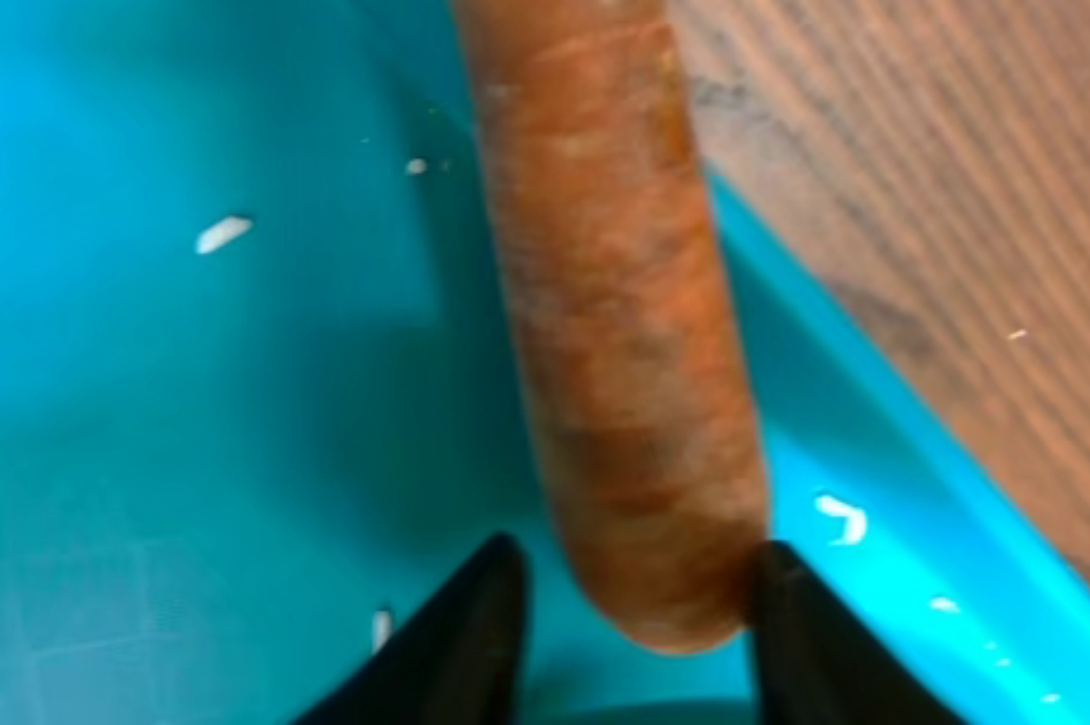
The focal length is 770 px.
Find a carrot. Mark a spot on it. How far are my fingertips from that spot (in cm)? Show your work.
Where the fingertips would meet: at (631, 574), depth ≈ 9.5 cm
Carrot: at (619, 302), depth ≈ 8.1 cm
Ahead = object depth − fingertip depth = 8.1 − 9.5 = -1.4 cm
Right of the fingertips ≈ -0.1 cm
Down from the fingertips ≈ -3.4 cm
Total distance = √(ahead² + right² + down²) = √((-1.4)² + (-0.1)² + (-3.4)²) = 3.7 cm
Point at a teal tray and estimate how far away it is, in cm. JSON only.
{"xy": [202, 444], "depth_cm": 9.5}
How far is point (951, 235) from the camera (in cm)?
12.4
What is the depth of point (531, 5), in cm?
7.5
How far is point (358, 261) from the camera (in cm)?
9.6
